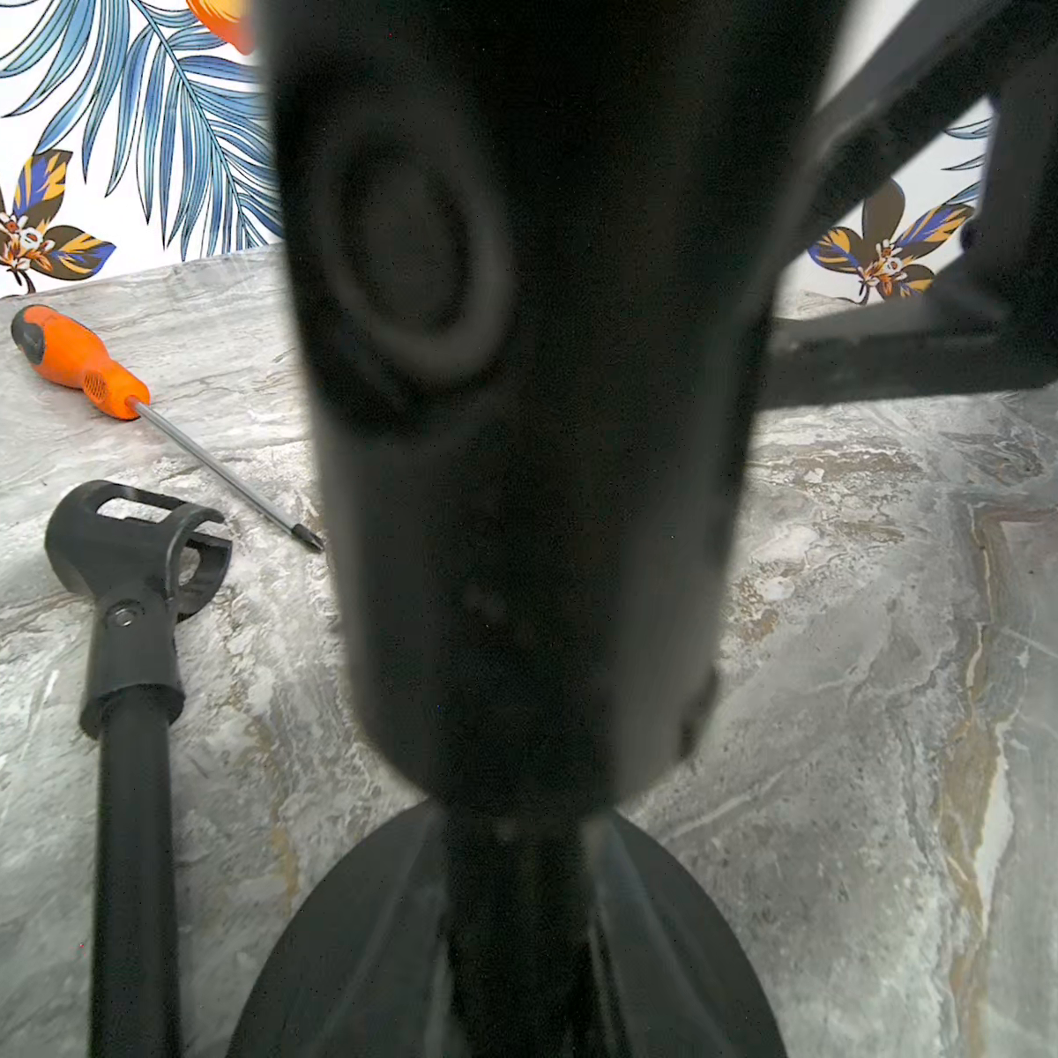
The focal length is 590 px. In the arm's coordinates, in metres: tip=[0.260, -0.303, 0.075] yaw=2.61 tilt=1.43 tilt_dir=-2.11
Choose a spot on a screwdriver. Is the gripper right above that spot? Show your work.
Screwdriver: at (68, 354)
Spot straight below the gripper: (505, 999)
Gap right in the picture: about -0.231 m
Gap up in the picture: about 0.238 m
Picture right, in the arm's axes = (cos(yaw), sin(yaw)) = (cos(2.61), sin(2.61)) = (-0.862, 0.507)
Picture up, in the arm's axes = (-sin(yaw), cos(yaw)) = (-0.507, -0.862)
Move = gap right * picture right + gap up * picture up = -0.231 * (-0.862, 0.507) + 0.238 * (-0.507, -0.862) = (0.078, -0.322) m
Target = tip + move = (0.260, -0.303) + (0.078, -0.322) = (0.338, -0.625) m
Distance to move = sqrt(0.078^2 + (-0.322)^2) = 0.331 m
Lined up (within 0.02 m)? 0.331 >= 0.02, so no
